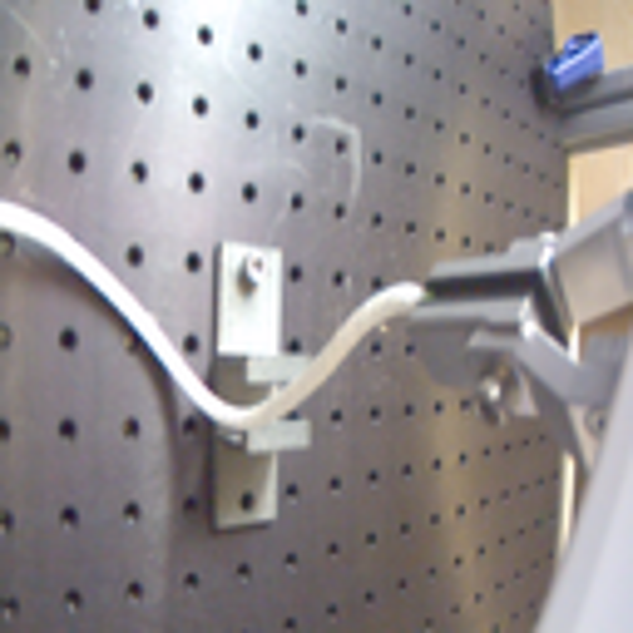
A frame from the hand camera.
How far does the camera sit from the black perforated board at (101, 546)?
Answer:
17.4 centimeters
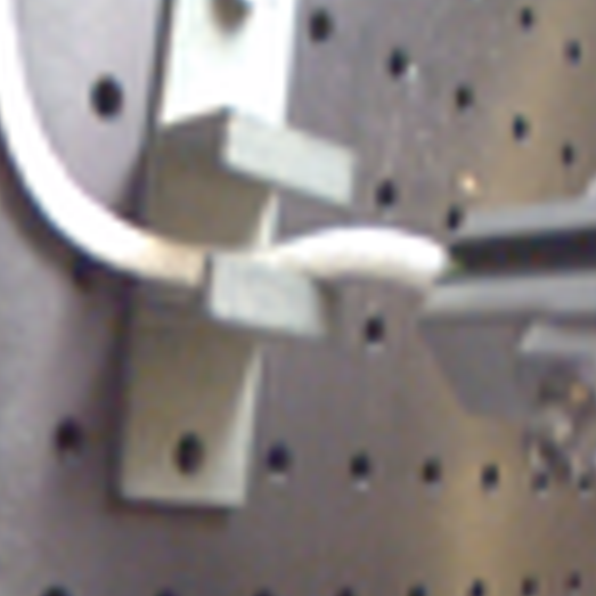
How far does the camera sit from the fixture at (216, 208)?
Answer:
16.5 centimeters
